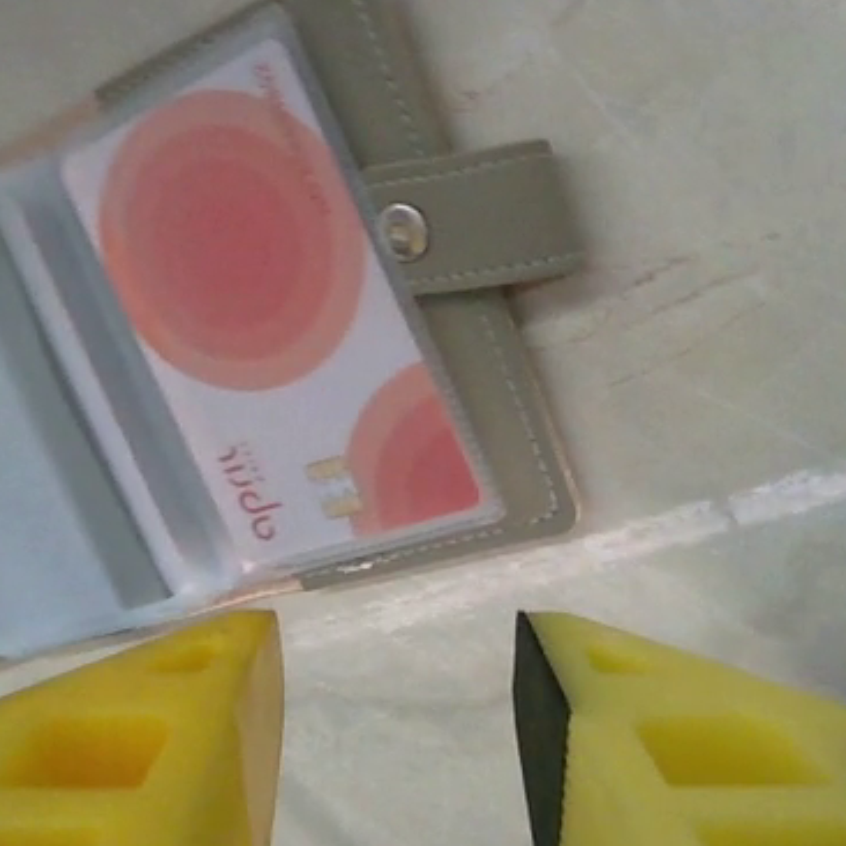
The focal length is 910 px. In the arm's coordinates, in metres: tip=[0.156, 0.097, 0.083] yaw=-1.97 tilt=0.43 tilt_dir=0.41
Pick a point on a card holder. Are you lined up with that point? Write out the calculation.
Card holder: pixel (470, 225)
Spot straight below the gripper: (518, 462)
Error right in the image ≈ -0.007 m
Error up in the image ≈ 0.039 m
Image right, in the arm's axes = (cos(yaw), sin(yaw)) = (cos(-1.97), sin(-1.97)) = (-0.389, -0.921)
Image up, in the arm's axes = (-sin(yaw), cos(yaw)) = (0.921, -0.389)
Move = error right × image right + error up × image up = -0.007 × (-0.389, -0.921) + 0.039 × (0.921, -0.389) = (0.039, -0.009) m
Goal = tip + move = (0.156, 0.097) + (0.039, -0.009) = (0.195, 0.088) m
Distance to move = √(0.039² + (-0.009)²) = 0.040 m
Lined up (within 0.02 m)? 0.040 ≥ 0.02, so no
